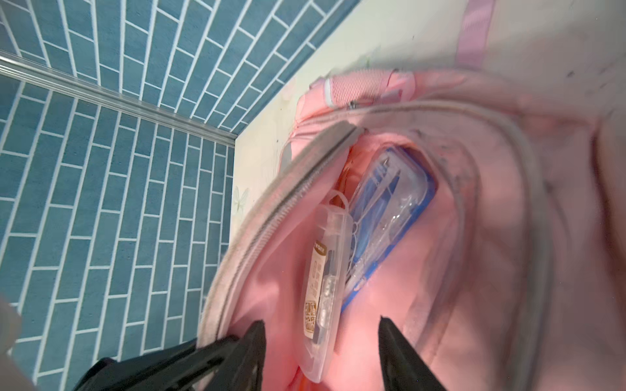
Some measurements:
Quick one: lateral offset from the jaws to the blue case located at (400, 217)?
[A] 6.1 cm right
[B] 6.1 cm left
Answer:
[A]
How much more forward travel do the fingers need to be level with the blue case?
[A] 3.7 cm
[B] 5.3 cm
[C] 7.6 cm
[D] 10.8 cm
Answer:
[C]
What's the image-vertical offset of the blue case from the gripper's line in the wrist camera (cm)?
Answer:
0.9 cm up
